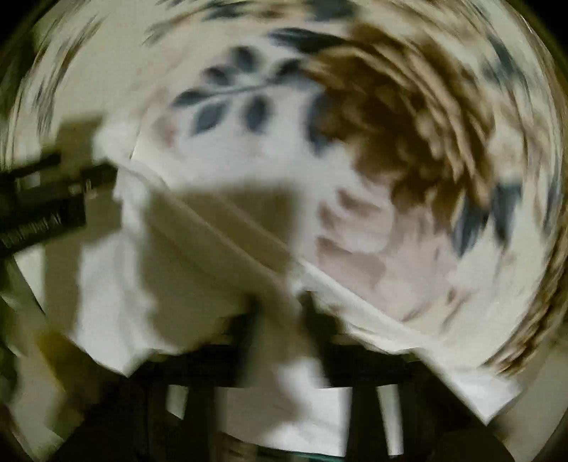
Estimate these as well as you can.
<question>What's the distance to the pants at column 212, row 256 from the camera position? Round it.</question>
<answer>0.12 meters</answer>
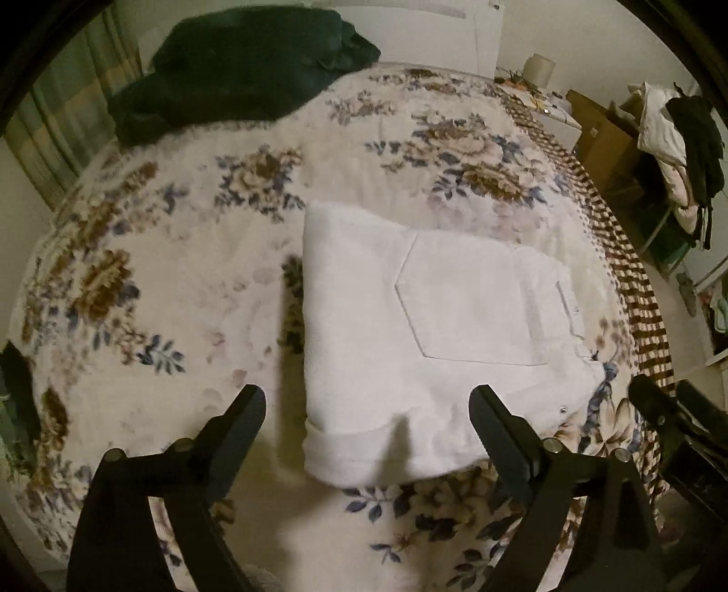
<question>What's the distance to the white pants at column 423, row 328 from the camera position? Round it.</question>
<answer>0.19 meters</answer>
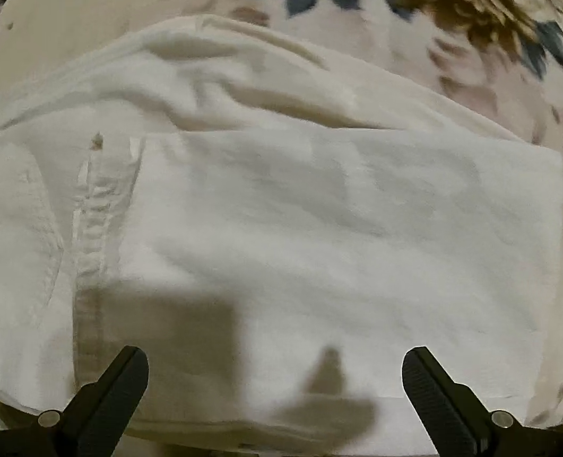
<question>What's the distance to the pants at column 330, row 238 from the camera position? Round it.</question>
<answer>0.13 meters</answer>
